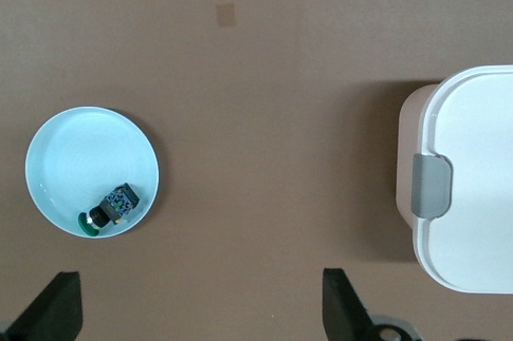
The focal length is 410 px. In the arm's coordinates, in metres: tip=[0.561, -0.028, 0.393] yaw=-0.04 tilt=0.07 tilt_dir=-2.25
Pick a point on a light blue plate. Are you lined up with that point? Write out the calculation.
Light blue plate: at (87, 151)
Where the gripper would land: (235, 128)
Offset right in the image ≈ -0.206 m
Offset up in the image ≈ -0.029 m
Image right, in the arm's axes = (cos(yaw), sin(yaw)) = (cos(-0.04), sin(-0.04)) = (0.999, -0.040)
Image up, in the arm's axes = (-sin(yaw), cos(yaw)) = (0.040, 0.999)
Move = offset right × image right + offset up × image up = -0.206 × (0.999, -0.040) + (-0.029) × (0.040, 0.999) = (-0.207, -0.021) m
New position = tip + move = (0.561, -0.028) + (-0.207, -0.021) = (0.354, -0.049) m
Distance to move = √((-0.207)² + (-0.021)²) = 0.208 m
Lined up (within 0.02 m)? 0.208 ≥ 0.02, so no
